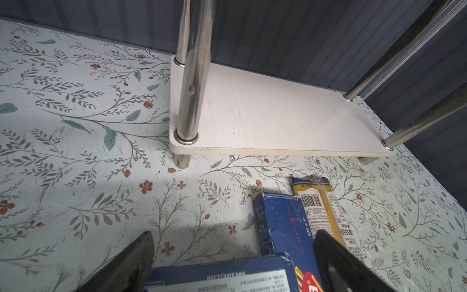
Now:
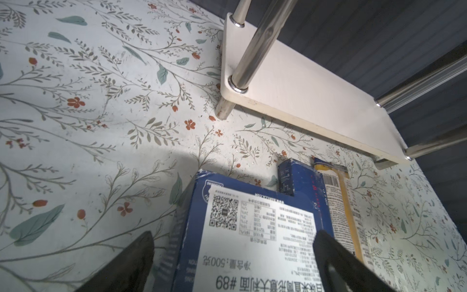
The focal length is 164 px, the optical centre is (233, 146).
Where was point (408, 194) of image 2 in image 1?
[401, 181]
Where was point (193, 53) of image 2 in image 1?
[145, 103]
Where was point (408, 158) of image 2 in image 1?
[389, 149]
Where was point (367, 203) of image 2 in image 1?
[358, 208]
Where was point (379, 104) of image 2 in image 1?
[349, 99]
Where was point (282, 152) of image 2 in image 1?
[256, 182]
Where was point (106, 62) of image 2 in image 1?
[41, 146]
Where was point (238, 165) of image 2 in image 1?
[208, 215]
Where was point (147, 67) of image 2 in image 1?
[91, 135]
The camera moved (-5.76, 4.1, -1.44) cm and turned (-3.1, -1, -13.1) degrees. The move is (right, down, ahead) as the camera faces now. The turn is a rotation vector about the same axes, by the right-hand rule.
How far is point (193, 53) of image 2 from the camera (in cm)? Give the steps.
In image 1: (145, 103)
Lens distortion: small, but non-square pixels can throw off triangulation
Estimated depth ≈ 31.1 cm
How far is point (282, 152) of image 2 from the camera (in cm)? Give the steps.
In image 1: (256, 182)
Lens distortion: small
Without the rotation = (256, 182) rotated by (3.1, 1, 13.1) degrees = (251, 177)
Parallax in x = 251 - 282 = -31 px
Pixels from centre = 251 - 233 = 18 px
Depth = (focal length * move right - pixels from centre * move ahead) / parallax = (164 * (-5.76) - 18 * (-1.44)) / (-31) = (-944.64 - (-25.92)) / (-31) = -918.72 / (-31) = 29.6 cm
